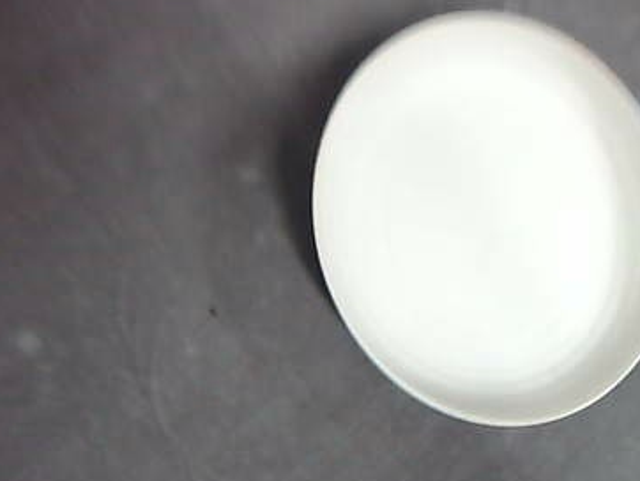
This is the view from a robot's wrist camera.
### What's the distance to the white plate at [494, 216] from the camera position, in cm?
42.6

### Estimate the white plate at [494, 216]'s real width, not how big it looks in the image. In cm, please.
20.4

